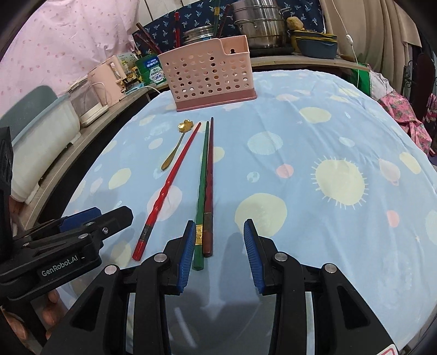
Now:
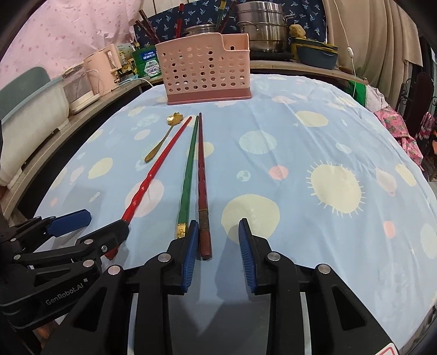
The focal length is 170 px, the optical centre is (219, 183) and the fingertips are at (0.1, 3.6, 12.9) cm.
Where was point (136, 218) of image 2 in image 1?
[158, 222]
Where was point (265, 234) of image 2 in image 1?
[274, 230]
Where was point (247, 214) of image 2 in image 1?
[258, 212]
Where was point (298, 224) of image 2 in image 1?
[304, 219]
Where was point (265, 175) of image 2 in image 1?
[272, 174]
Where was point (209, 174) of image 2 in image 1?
[219, 177]
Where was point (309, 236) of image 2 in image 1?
[313, 230]
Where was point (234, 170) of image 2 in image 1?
[244, 172]
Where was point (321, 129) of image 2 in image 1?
[324, 124]
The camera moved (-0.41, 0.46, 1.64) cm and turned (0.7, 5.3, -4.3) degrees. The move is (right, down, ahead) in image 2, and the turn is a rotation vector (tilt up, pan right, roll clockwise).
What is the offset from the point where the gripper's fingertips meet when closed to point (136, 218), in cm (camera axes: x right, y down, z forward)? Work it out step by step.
Same point in image 1: (158, 222)
Lens distortion: too large to triangulate
Estimated depth ≈ 14.2 cm
Right of the camera ≈ -7.8 cm
Down from the camera ≈ 3.2 cm
Offset = (right, down, depth) − fingertips = (-7.8, 3.2, 14.2) − (0.1, 3.6, 12.9) = (-7.9, -0.4, 1.3) cm
Would the fingertips close on that exact spot? no
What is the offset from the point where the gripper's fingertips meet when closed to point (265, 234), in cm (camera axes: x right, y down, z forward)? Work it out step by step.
Same point in image 1: (274, 230)
Lens distortion: small
Without the rotation = (274, 230) rotated by (-0.7, -5.3, 4.3) degrees = (254, 234)
Disparity in x = 254 − 265 = -11 px
Pixels from centre = 254 − 219 = 35 px
Depth = (focal length × move right − pixels from centre × move ahead) ÷ disparity = (170 × (-0.41) − 35 × 1.64) ÷ (-11) = (-69.7 − 57.4) ÷ (-11) = -127.1 ÷ (-11) = 11.6 cm
Right of the camera ≈ 3.3 cm
Down from the camera ≈ 3.6 cm
Offset = (right, down, depth) − fingertips = (3.3, 3.6, 11.6) − (0.1, 3.6, 12.9) = (3.2, 0.0, -1.3) cm
Would the fingertips close on that exact spot? maybe
